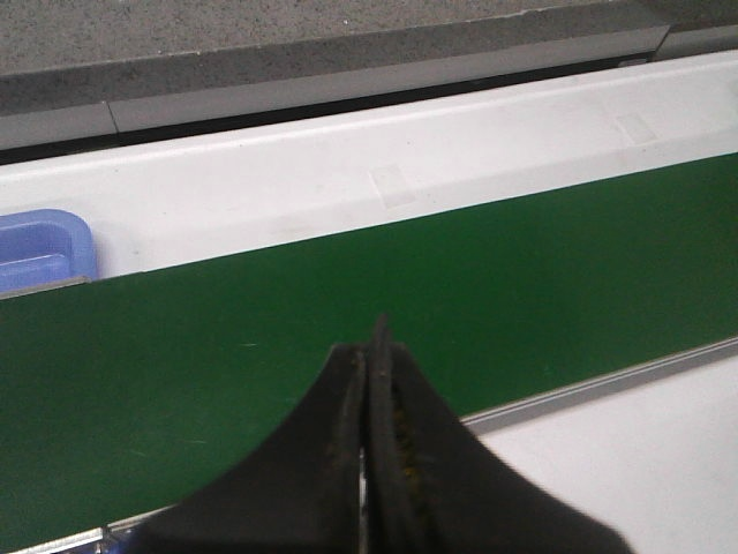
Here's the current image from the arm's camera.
Does the surface at (x=220, y=418) appear deeper in the image than the surface at (x=42, y=172)? Write 1 for yes and 0 for no.
=> 0
How far away does the surface at (x=144, y=210) sit from the point where this was shot?
=> 47.6 centimeters
How far is it from the surface at (x=220, y=418) over to the surface at (x=5, y=215)?
=> 24.4 centimeters
If I drew a straight line from the surface at (x=42, y=172) to the surface at (x=398, y=459), how long would it be?
=> 50.5 centimeters
Find the distance between the surface at (x=398, y=459) and the camera.
=> 8.0 centimeters
Looking at this photo, what's the depth of the surface at (x=638, y=176)?
=> 46.0 centimeters
the depth at the surface at (x=290, y=227)?
=> 48.2 centimeters
